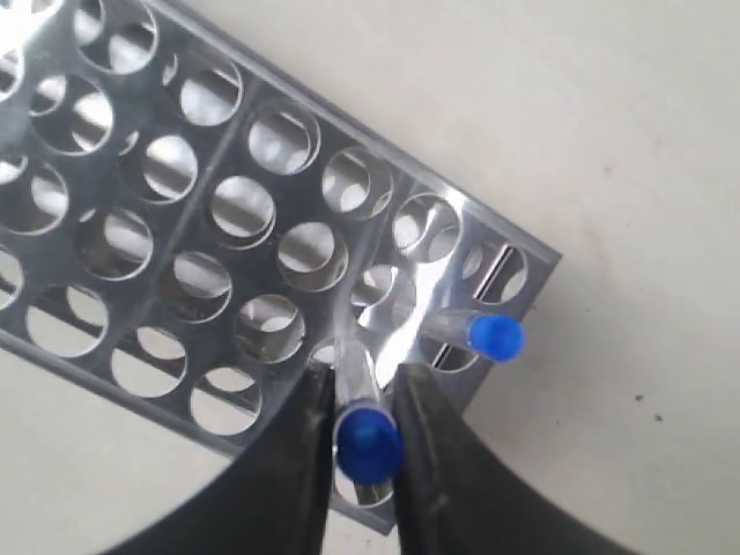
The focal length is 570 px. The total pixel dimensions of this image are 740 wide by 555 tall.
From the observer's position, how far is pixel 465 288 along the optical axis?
7.17 inches

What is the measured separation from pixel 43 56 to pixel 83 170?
1.24 inches

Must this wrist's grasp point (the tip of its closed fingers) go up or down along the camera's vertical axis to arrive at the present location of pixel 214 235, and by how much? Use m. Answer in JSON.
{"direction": "up", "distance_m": 0.037}

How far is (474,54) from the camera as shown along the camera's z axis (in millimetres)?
257

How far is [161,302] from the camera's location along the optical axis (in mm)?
171

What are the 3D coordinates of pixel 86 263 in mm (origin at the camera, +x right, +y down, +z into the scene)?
(-83, 3, 168)

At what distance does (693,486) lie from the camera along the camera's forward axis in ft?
1.01

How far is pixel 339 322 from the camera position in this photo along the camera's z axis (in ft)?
0.59

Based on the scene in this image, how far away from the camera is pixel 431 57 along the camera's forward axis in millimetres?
255

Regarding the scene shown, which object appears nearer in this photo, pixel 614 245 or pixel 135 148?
pixel 135 148

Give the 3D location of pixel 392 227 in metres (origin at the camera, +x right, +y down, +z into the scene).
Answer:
(0.007, -0.008, 0.175)

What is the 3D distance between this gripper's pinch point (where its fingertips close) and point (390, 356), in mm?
64

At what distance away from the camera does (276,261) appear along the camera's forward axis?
0.17 meters

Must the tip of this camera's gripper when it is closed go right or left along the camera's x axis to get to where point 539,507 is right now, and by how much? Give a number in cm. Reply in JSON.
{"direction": "right", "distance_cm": 2.1}

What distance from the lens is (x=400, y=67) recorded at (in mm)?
254

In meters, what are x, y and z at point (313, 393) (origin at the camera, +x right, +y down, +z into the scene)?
(-0.010, 0.024, 0.100)

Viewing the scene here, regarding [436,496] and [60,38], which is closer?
[436,496]

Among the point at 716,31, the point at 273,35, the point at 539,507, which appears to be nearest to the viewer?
the point at 539,507

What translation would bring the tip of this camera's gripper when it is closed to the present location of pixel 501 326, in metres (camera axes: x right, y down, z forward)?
(0.035, -0.013, 0.029)

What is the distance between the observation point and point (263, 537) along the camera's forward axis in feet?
0.20

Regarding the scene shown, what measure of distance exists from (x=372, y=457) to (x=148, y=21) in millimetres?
132

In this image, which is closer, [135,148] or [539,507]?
[539,507]

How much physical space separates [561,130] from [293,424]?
223 mm

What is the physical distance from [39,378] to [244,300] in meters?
0.14

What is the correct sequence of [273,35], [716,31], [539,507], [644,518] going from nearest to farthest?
[539,507], [273,35], [716,31], [644,518]

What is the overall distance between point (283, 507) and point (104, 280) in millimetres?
122
